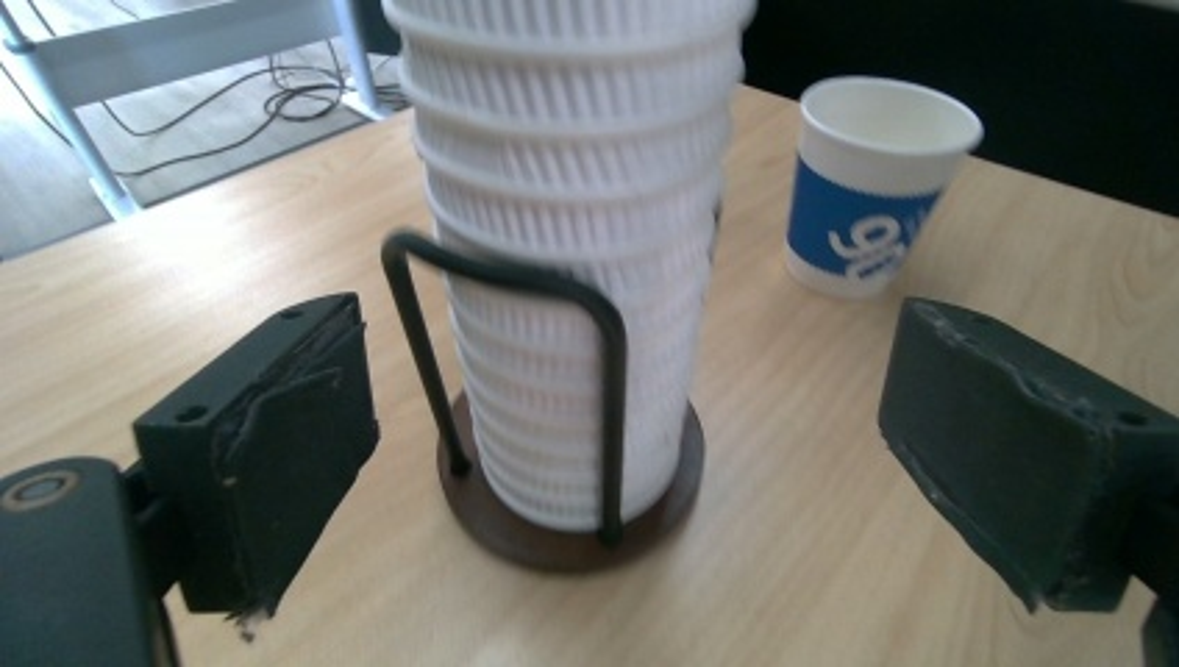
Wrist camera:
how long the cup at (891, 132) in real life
~0.109 m.

